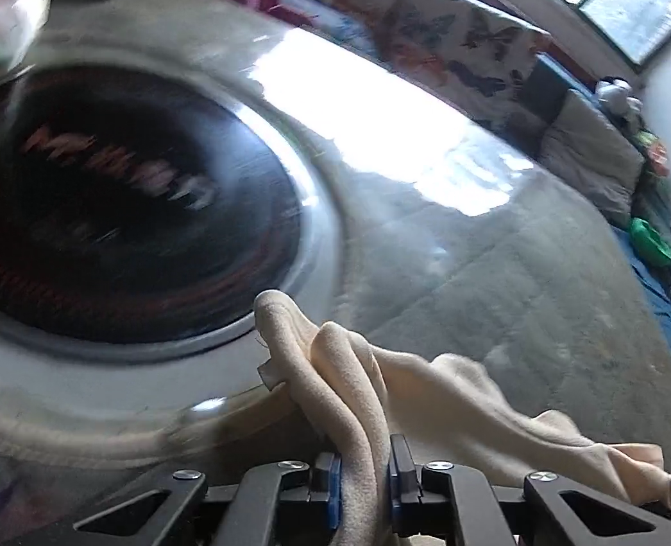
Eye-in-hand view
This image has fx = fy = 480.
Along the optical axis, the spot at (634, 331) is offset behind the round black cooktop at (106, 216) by 24 cm.
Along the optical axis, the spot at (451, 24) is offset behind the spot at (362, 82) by 113 cm.
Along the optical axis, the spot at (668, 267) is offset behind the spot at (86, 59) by 152 cm.
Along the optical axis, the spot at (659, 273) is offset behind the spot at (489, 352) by 154 cm.
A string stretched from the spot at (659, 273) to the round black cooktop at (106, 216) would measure 226 cm.
